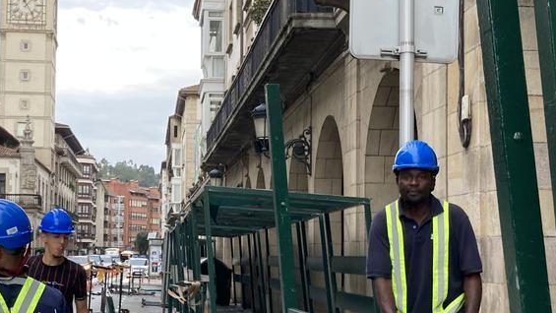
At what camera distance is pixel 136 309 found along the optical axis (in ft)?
81.6

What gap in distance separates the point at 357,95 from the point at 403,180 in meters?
8.81

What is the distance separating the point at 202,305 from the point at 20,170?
66.2 meters

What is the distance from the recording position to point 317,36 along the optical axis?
46.8ft

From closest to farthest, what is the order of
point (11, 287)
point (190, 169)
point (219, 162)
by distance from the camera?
point (11, 287)
point (219, 162)
point (190, 169)

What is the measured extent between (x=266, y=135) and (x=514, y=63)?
14604 millimetres

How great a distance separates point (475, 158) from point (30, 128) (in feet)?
245

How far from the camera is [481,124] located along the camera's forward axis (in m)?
8.63

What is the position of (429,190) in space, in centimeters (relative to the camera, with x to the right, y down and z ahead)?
(82, 19, 469)

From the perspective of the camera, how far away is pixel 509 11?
165 cm

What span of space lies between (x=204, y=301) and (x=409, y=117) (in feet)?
20.8

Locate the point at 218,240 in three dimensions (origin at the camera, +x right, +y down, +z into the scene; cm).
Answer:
(-227, 323, 3237)

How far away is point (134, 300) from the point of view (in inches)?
1158

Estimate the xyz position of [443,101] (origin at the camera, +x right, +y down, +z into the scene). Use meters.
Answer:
(1.86, -0.61, 9.76)

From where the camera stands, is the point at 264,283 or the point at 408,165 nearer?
the point at 408,165

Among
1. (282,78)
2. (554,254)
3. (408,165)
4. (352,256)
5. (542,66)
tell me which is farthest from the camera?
(282,78)

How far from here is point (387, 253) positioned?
183 inches

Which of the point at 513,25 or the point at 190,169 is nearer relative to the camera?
the point at 513,25

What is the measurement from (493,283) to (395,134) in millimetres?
4888

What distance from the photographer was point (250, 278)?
22309 mm

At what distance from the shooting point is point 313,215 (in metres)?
11.6

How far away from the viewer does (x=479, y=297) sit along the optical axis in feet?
14.9

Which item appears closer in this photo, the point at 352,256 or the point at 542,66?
the point at 542,66
